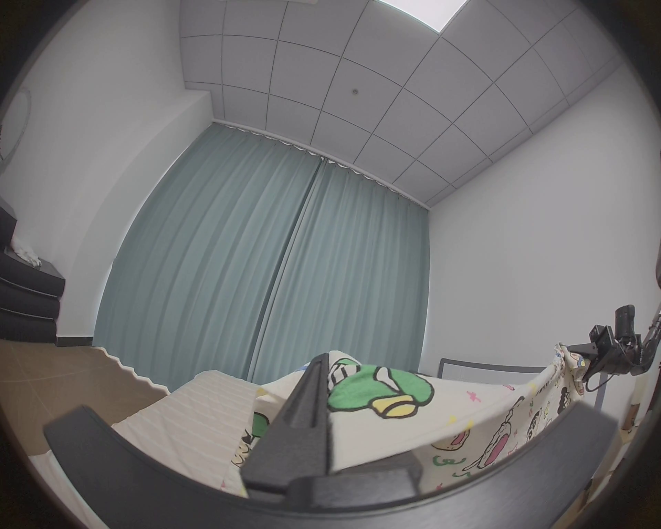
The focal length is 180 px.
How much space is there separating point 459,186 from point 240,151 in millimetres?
2763

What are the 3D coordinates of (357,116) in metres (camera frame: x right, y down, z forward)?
(0.291, -1.534, 1.511)

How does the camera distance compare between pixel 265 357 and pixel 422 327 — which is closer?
pixel 265 357

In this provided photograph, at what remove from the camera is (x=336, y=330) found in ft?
5.129

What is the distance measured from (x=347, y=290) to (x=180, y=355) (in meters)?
1.597

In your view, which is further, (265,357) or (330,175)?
(330,175)

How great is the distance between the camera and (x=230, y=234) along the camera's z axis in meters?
1.487

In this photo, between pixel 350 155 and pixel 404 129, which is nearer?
pixel 404 129

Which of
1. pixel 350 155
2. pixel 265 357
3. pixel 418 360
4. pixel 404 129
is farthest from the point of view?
pixel 350 155

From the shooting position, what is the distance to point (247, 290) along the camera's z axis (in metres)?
1.417

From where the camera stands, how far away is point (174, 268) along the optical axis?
49.20 inches

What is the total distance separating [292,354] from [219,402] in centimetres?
75.3

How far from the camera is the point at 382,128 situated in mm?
1573

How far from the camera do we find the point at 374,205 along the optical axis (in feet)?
6.968

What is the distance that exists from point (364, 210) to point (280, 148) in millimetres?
1294

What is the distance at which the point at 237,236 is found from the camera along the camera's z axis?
1.503m

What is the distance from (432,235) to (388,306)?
1254 millimetres

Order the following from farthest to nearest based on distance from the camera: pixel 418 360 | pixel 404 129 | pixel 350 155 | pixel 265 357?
pixel 350 155, pixel 418 360, pixel 404 129, pixel 265 357

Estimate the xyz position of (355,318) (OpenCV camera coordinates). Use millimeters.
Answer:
(240, 514, 1650)

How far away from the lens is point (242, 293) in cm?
139.4

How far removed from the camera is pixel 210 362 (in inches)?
45.73

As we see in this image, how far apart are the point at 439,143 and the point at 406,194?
35.23 inches

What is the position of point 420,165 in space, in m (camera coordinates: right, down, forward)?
(1.108, -1.200, 1.858)
